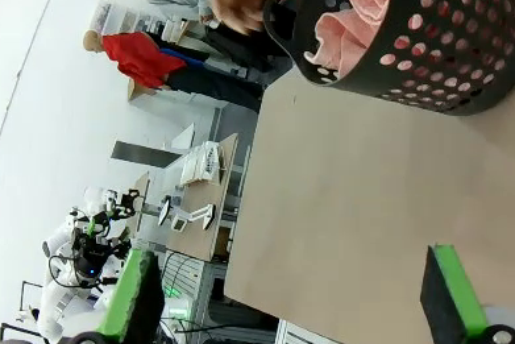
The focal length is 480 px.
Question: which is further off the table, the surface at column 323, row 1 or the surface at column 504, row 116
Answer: the surface at column 323, row 1

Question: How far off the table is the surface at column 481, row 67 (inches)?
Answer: around 3.1 inches

